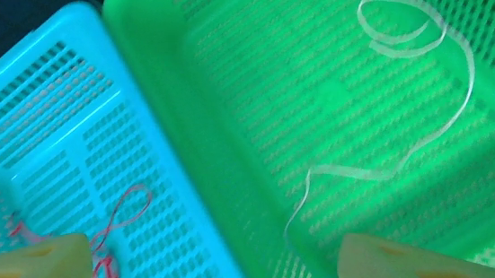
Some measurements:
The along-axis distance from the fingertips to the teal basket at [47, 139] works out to 0.28 m.
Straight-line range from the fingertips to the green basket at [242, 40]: 0.30 m.
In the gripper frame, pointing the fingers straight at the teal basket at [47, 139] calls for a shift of 0.19 m to the left and 0.13 m down.
